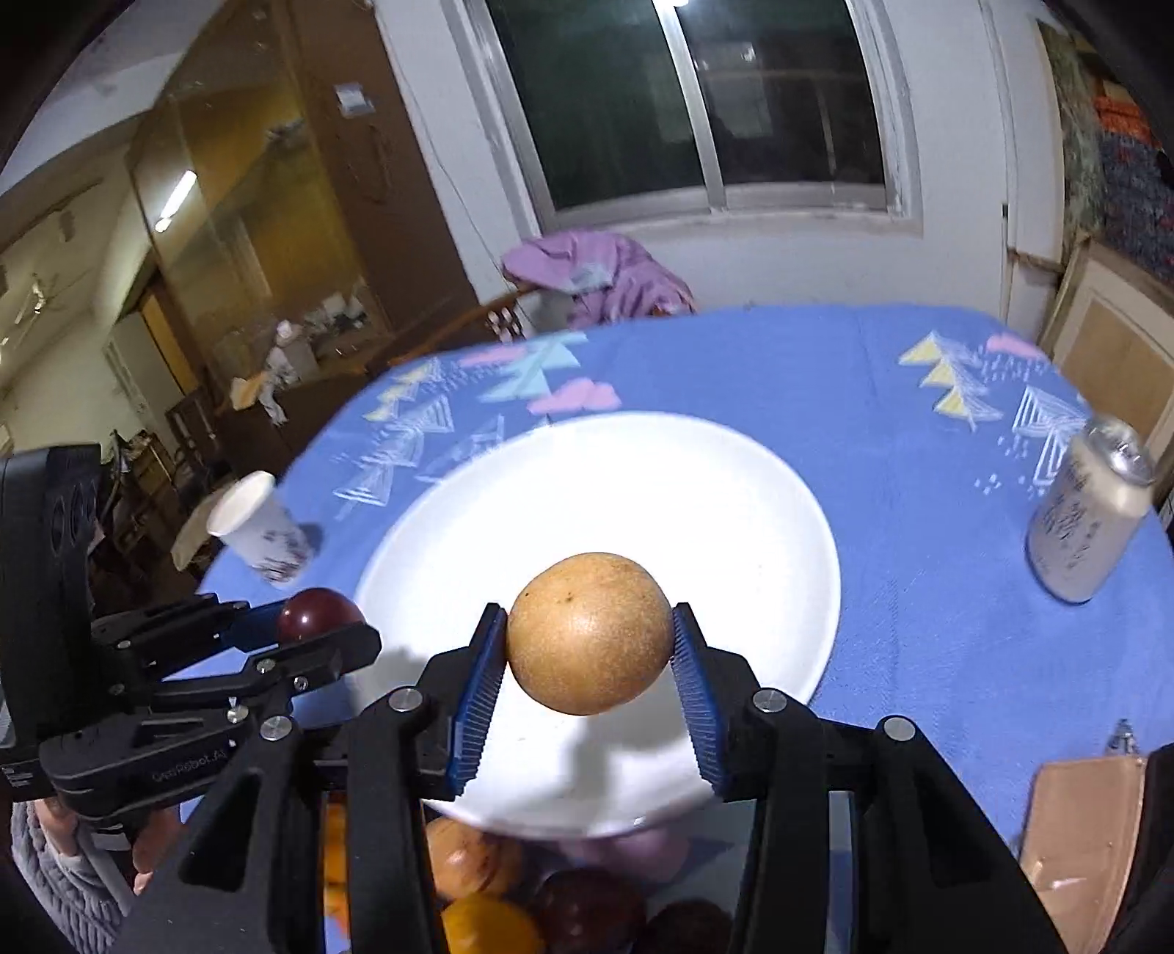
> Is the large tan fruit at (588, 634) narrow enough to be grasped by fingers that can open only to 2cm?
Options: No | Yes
No
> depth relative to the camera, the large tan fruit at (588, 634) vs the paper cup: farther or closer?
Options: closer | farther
closer
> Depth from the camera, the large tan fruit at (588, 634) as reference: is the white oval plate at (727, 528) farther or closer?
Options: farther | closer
farther
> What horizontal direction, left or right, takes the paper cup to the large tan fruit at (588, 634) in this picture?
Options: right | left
right
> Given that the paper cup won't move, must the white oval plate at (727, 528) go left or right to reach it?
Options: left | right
left
